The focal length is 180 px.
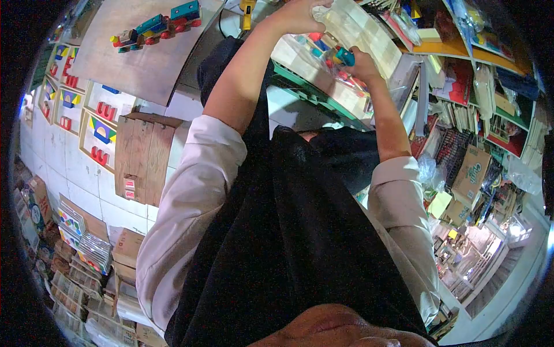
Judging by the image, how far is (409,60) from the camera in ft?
1.58

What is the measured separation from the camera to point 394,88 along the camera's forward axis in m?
0.54

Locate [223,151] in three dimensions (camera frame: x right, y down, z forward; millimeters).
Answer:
(-86, -34, 240)

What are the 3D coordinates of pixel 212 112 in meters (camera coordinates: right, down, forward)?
(-0.110, -0.096, 0.243)

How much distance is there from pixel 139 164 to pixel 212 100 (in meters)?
0.60

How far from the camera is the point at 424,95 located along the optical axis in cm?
43.9

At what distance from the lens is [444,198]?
3.597ft

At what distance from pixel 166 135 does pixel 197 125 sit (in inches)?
18.04

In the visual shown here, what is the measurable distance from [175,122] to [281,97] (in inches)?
19.09

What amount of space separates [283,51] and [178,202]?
1.540ft

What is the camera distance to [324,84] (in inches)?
19.55

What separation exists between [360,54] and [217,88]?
1.179 ft

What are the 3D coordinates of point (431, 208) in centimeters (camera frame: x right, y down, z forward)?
(123.9, 27.7, 109.5)

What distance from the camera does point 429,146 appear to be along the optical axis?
817 mm

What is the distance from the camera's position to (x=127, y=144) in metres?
0.50

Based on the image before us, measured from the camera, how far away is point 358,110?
0.57 meters

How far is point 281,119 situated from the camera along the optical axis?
817 millimetres

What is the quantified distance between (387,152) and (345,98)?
0.31m
